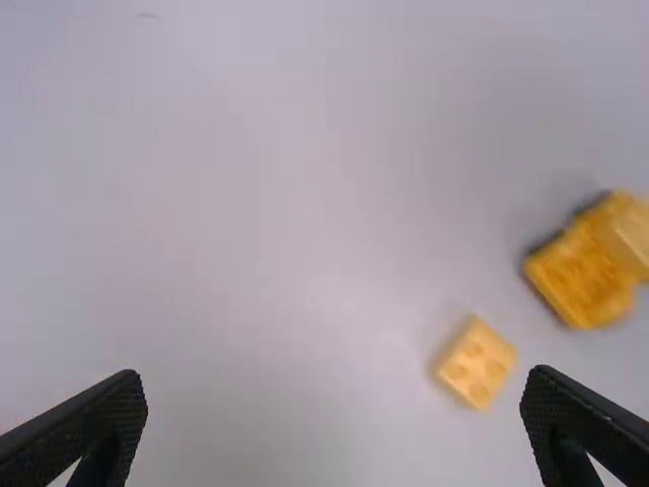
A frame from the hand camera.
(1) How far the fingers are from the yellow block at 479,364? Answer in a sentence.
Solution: Right now, the yellow block at 479,364 is 15 cm from the gripper tips.
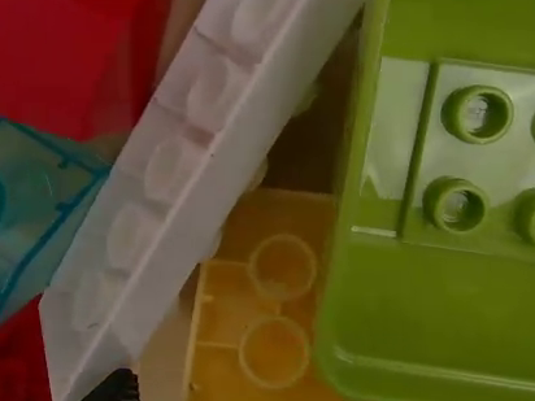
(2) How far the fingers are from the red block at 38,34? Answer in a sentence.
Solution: Right now, the red block at 38,34 is 7 cm from the gripper tips.
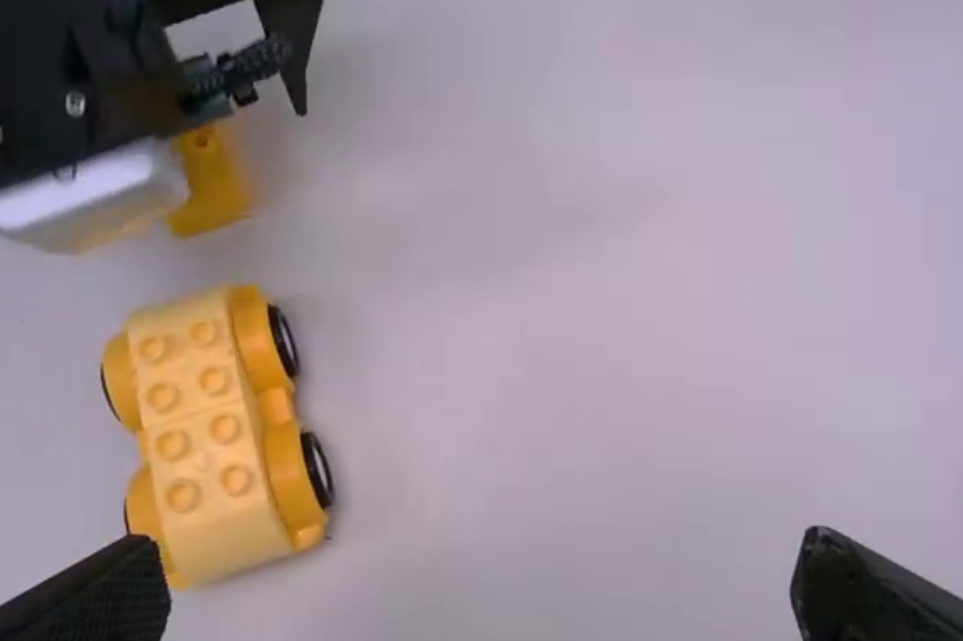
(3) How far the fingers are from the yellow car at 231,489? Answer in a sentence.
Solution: Right now, the yellow car at 231,489 is 12 cm from the gripper tips.
